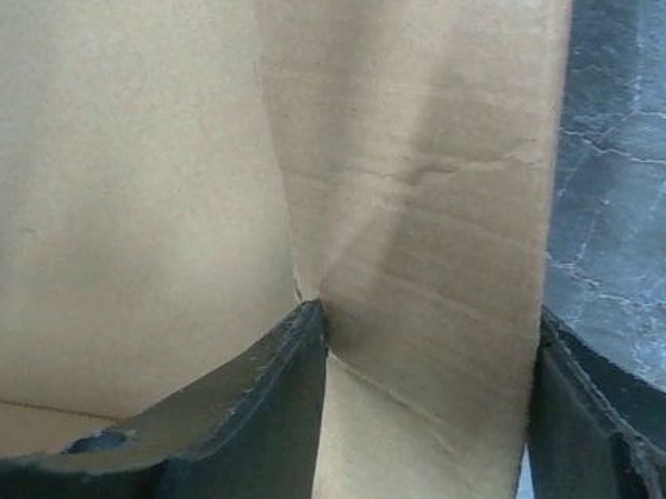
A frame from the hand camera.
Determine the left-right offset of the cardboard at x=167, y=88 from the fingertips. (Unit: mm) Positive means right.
-65
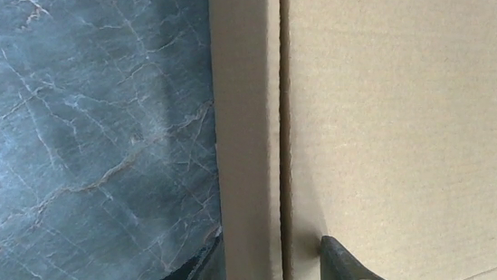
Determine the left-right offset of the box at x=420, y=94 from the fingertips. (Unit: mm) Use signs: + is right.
61
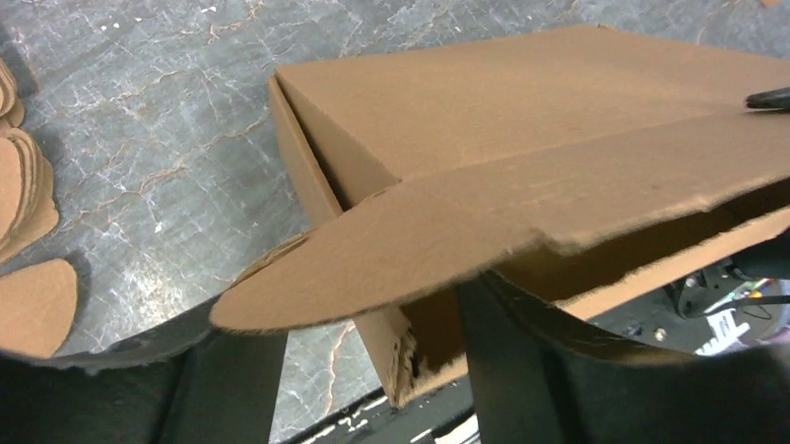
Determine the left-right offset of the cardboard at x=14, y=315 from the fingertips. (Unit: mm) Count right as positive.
-200
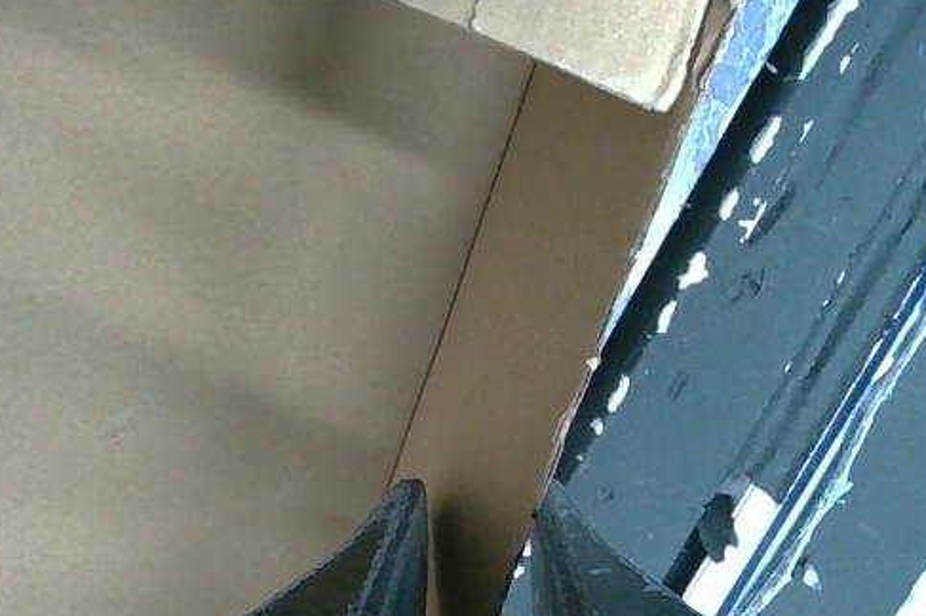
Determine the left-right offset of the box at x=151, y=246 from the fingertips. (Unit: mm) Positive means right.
-61
